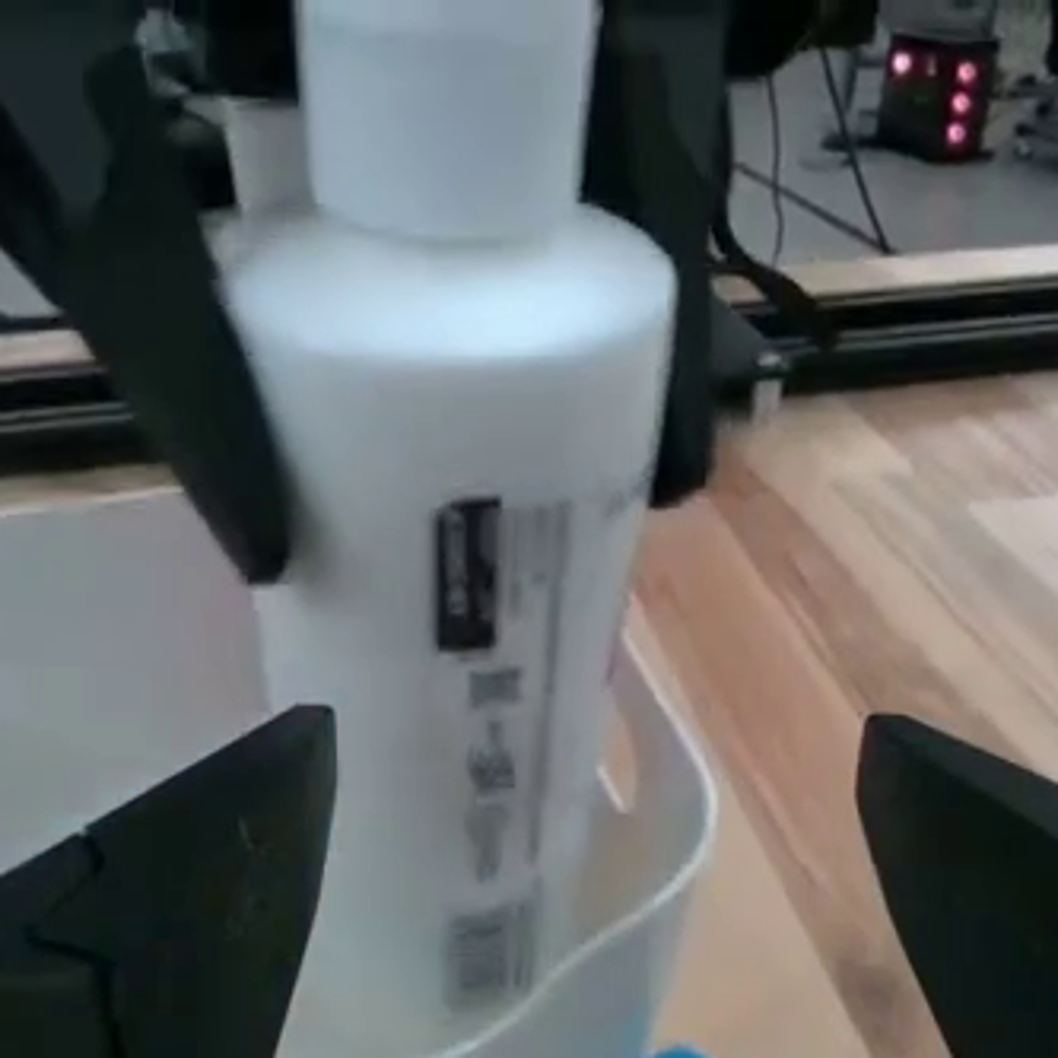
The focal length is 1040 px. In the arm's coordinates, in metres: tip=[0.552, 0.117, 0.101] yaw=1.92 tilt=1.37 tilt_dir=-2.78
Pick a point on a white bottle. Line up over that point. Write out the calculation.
White bottle: at (443, 541)
Going straight down, the gripper lands: below the image
Error right in the image ≈ -0.015 m
Error up in the image ≈ 0.008 m
Image right, in the arm's axes = (cos(yaw), sin(yaw)) = (cos(1.92), sin(1.92)) = (-0.342, 0.940)
Image up, in the arm's axes = (-sin(yaw), cos(yaw)) = (-0.940, -0.342)
Move = error right · image right + error up · image up = -0.015 · (-0.342, 0.940) + 0.008 · (-0.940, -0.342) = (-0.002, -0.017) m
New position = tip + move = (0.552, 0.117) + (-0.002, -0.017) = (0.550, 0.100) m
Length of the move = √((-0.002)² + (-0.017)²) = 0.017 m
Lined up before moving (within 0.02 m)? 0.017 < 0.02, so yes
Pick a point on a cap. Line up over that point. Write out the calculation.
Cap: at (443, 100)
Going straight down, the gripper lands: below the image
Error right in the image ≈ -0.012 m
Error up in the image ≈ 0.018 m
Image right, in the arm's axes = (cos(yaw), sin(yaw)) = (cos(1.92), sin(1.92)) = (-0.342, 0.940)
Image up, in the arm's axes = (-sin(yaw), cos(yaw)) = (-0.940, -0.342)
Move = error right · image right + error up · image up = -0.012 · (-0.342, 0.940) + 0.018 · (-0.940, -0.342) = (-0.013, -0.017) m
New position = tip + move = (0.552, 0.117) + (-0.013, -0.017) = (0.539, 0.100) m
Length of the move = √((-0.013)² + (-0.017)²) = 0.021 m
Lined up before moving (within 0.02 m)? 0.021 ≥ 0.02, so no
